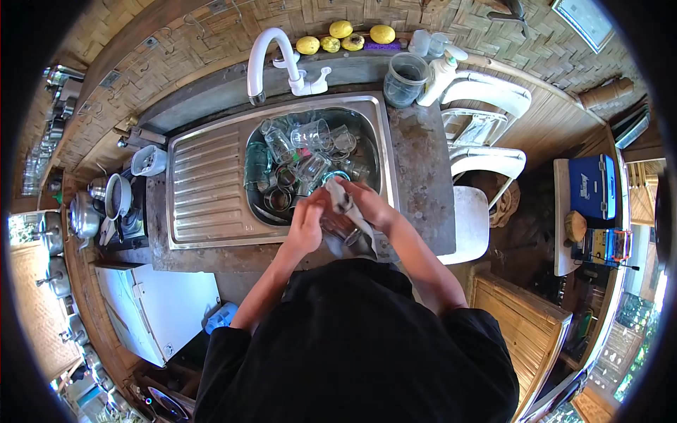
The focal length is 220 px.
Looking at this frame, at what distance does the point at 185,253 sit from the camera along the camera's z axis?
1.892 feet

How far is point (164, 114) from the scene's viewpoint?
439 mm

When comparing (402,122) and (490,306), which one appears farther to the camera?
(490,306)

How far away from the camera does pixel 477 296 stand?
1.20m

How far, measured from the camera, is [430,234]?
1.791 ft

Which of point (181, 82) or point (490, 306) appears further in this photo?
point (490, 306)

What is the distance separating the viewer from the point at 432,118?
0.53 meters

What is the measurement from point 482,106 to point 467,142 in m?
0.18

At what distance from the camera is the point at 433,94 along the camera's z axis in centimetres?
44.4

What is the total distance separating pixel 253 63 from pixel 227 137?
1.337ft

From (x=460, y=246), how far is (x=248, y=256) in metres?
0.95

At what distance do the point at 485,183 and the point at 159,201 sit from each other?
165.4 centimetres

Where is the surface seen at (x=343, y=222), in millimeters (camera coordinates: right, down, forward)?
(4, 2, 385)

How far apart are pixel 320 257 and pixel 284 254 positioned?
204 millimetres

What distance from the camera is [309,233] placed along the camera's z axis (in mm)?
338

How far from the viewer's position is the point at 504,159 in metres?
0.70

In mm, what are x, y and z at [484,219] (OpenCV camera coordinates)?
(735, -9, 937)

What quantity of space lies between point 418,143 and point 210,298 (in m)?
1.57

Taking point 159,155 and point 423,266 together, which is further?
point 159,155

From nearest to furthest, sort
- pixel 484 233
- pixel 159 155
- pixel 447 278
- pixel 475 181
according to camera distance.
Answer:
1. pixel 447 278
2. pixel 159 155
3. pixel 484 233
4. pixel 475 181

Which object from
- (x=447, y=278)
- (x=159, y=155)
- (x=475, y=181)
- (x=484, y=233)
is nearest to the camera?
(x=447, y=278)

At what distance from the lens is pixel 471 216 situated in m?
0.95

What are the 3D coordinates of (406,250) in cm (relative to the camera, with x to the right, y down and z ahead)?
(11.7, 5.2, 37.4)
